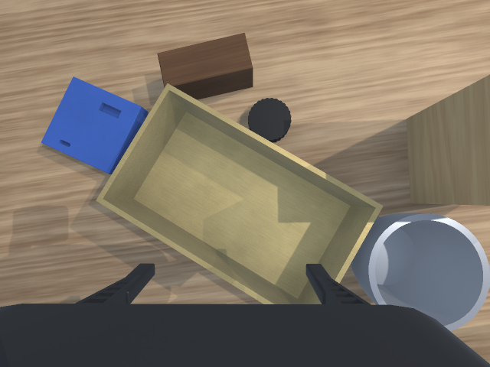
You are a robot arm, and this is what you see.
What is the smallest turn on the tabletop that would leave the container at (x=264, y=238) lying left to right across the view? 30 degrees.
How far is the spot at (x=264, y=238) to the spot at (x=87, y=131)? 20.0 cm.
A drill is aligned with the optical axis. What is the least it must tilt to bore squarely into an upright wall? 86 degrees.
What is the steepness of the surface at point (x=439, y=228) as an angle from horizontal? 87 degrees.
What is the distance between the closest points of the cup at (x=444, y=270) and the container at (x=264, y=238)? 0.4 cm.
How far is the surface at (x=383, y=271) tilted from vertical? 90 degrees.
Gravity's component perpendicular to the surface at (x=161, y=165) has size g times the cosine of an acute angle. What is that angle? 0 degrees.
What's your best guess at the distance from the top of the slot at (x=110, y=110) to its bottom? 0.5 cm.
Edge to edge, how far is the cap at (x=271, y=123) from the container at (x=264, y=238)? 0.7 cm.
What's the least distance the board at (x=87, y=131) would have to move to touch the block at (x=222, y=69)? 3.1 cm.
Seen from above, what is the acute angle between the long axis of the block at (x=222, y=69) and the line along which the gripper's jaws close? 12 degrees.
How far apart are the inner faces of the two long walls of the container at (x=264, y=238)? 10.2 cm.
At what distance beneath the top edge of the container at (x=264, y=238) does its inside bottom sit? 5.1 cm.
